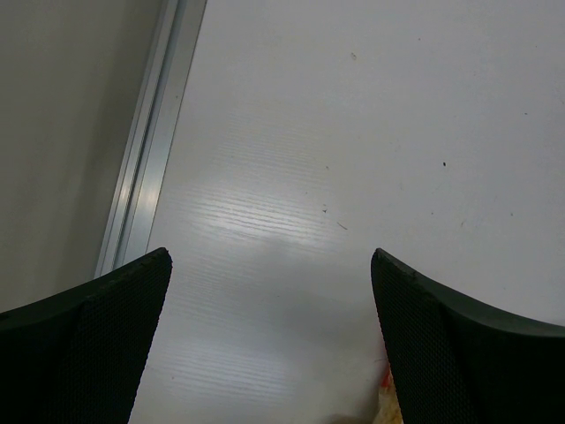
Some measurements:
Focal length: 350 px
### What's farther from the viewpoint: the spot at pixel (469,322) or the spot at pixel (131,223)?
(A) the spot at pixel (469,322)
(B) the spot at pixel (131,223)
B

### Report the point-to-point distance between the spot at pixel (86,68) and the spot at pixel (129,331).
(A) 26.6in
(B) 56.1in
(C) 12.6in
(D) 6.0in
C

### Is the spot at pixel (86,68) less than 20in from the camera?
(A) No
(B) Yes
B

